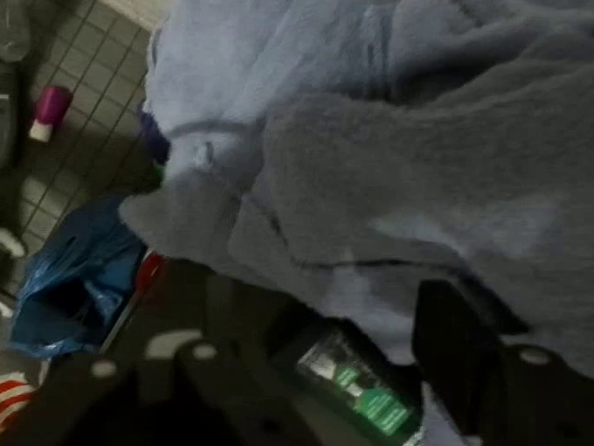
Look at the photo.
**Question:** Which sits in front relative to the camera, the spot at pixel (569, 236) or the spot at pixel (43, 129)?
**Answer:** the spot at pixel (569, 236)

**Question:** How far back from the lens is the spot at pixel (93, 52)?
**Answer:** 126.3cm

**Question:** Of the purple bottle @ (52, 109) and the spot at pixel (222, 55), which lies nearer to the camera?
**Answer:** the spot at pixel (222, 55)

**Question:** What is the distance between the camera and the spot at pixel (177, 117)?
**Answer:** 39.0cm

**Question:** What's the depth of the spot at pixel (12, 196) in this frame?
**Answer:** 123.8cm

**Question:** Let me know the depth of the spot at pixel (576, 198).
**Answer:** 21.7cm

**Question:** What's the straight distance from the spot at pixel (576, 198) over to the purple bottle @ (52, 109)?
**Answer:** 116.4cm

